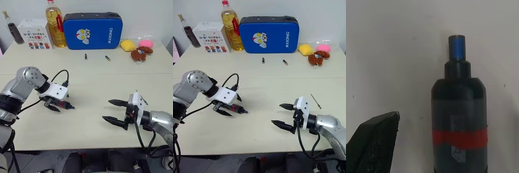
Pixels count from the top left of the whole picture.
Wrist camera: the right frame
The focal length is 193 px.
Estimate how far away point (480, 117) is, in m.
0.10
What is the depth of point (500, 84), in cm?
12.6
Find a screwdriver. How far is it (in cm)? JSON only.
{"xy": [459, 128], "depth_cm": 10.0}
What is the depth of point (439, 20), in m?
0.12
